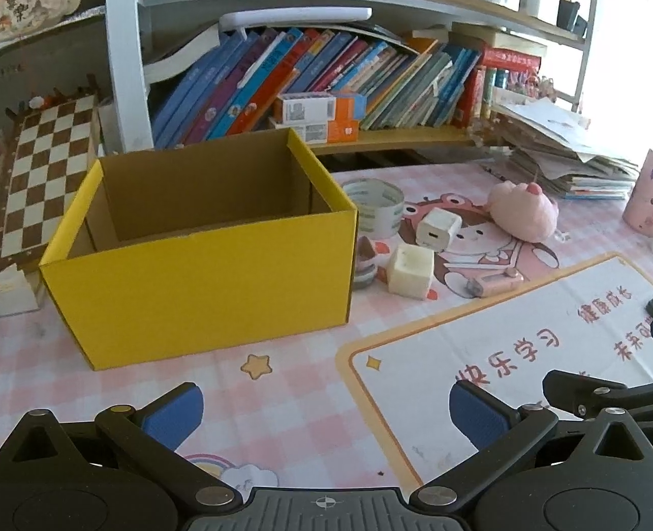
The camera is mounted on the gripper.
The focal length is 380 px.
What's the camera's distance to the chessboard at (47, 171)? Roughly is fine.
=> about 15 inches
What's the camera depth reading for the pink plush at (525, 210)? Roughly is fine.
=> about 17 inches
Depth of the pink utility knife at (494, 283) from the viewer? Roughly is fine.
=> about 15 inches
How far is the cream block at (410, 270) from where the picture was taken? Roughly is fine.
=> about 14 inches
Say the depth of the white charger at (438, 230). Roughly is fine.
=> about 17 inches
